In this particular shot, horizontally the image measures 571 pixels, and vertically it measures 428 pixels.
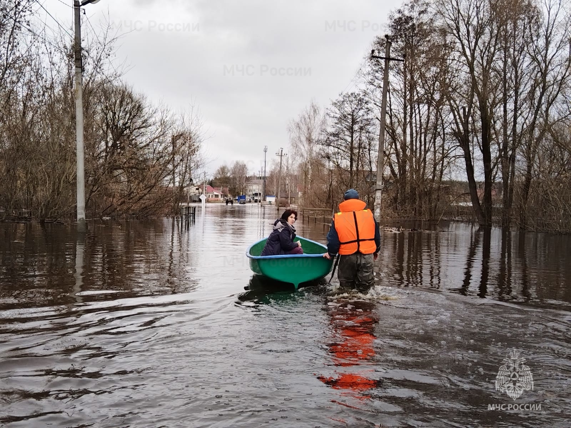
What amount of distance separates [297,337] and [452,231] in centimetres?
2457

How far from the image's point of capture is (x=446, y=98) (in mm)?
32656

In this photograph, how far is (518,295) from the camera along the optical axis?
29.0 feet

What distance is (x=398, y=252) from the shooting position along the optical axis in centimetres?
1617

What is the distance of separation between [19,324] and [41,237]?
1084 cm

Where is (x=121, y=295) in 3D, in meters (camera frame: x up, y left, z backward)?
(-1.24, 2.50, -7.75)

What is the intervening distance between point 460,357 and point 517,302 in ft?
11.8

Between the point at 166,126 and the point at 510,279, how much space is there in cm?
2224

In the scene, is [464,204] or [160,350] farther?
[464,204]

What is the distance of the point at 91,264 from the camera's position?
10773mm

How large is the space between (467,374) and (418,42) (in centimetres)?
3330

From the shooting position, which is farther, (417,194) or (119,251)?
(417,194)

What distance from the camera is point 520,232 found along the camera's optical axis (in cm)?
2920

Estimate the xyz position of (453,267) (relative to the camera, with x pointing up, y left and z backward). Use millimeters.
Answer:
(-1332, -4174, -12617)

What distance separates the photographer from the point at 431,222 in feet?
119

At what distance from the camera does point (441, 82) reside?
32531mm

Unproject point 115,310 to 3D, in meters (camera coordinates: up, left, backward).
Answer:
(-1.29, 2.26, -6.75)

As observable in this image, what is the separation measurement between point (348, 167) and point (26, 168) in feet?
88.9

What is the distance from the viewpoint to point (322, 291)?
8883 mm

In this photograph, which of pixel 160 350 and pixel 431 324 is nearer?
pixel 160 350

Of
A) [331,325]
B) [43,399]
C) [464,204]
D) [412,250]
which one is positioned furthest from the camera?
[464,204]

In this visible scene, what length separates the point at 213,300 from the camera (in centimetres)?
767

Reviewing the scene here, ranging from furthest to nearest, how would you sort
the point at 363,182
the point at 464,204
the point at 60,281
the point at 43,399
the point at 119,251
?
1. the point at 464,204
2. the point at 363,182
3. the point at 119,251
4. the point at 60,281
5. the point at 43,399
